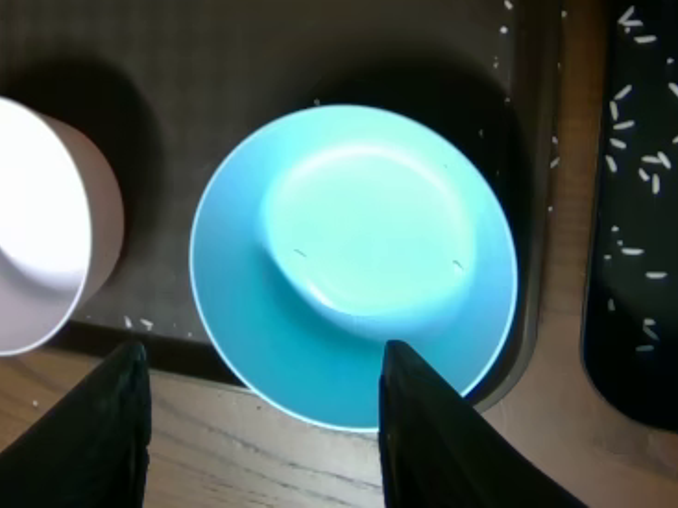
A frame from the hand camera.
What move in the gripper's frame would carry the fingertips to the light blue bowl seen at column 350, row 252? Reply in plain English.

Move the gripper 39 mm right, 68 mm down and 151 mm forward.

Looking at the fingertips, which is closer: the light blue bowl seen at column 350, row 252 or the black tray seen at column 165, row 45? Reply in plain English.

The light blue bowl is nearer.

